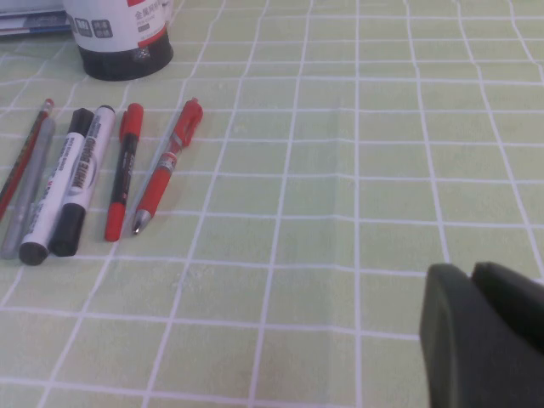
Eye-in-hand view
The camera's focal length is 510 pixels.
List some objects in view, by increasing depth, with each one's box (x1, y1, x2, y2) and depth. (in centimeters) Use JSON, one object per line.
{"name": "white black marker", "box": [19, 109, 94, 265], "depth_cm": 29.5}
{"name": "white black marker", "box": [48, 105, 116, 257], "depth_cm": 29.7}
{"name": "gray pen", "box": [0, 117, 55, 259], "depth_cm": 31.2}
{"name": "red retractable pen", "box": [133, 99, 203, 235], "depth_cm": 36.8}
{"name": "red pencil", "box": [0, 99, 54, 221], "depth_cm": 38.3}
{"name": "red retractable pen", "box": [105, 104, 144, 242], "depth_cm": 38.6}
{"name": "white black bottle", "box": [64, 0, 173, 81], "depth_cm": 43.1}
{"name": "book", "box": [0, 10, 71, 36], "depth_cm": 51.4}

